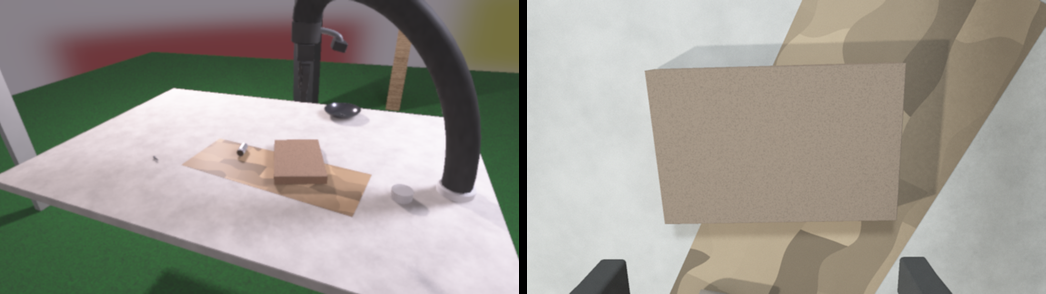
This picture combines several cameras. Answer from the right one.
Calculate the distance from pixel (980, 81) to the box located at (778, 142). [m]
~0.199 metres
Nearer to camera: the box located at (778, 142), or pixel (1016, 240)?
The box located at (778, 142).
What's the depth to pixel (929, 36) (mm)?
328 millimetres.
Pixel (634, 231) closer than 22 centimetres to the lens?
No.
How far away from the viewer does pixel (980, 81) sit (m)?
Depth: 0.338 metres.
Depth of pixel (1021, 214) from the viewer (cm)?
About 37.5 centimetres from the camera.
